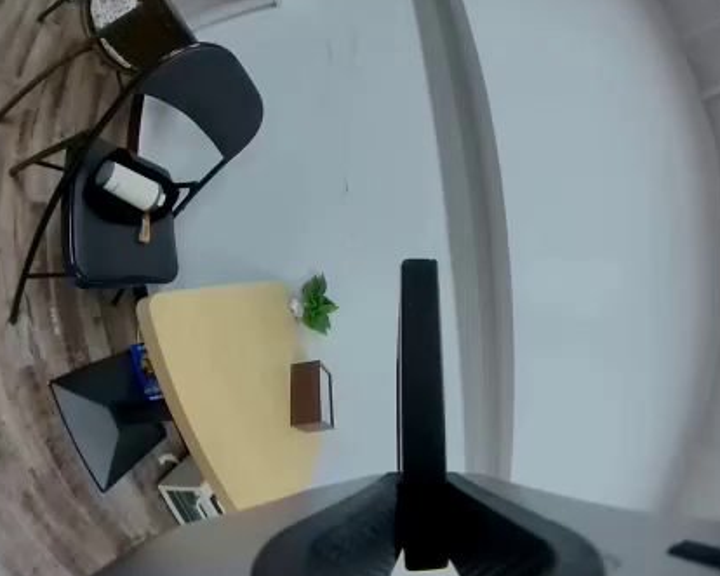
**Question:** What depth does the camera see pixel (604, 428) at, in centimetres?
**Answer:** 77.6 centimeters

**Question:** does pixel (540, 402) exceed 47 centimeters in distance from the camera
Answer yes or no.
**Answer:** yes

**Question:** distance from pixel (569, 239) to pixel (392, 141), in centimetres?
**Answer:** 75.5 centimeters

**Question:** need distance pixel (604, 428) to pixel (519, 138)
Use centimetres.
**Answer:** 133.8 centimeters

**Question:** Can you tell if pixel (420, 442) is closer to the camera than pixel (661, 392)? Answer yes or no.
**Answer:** yes

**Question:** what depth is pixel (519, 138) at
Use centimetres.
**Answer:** 79.3 centimeters

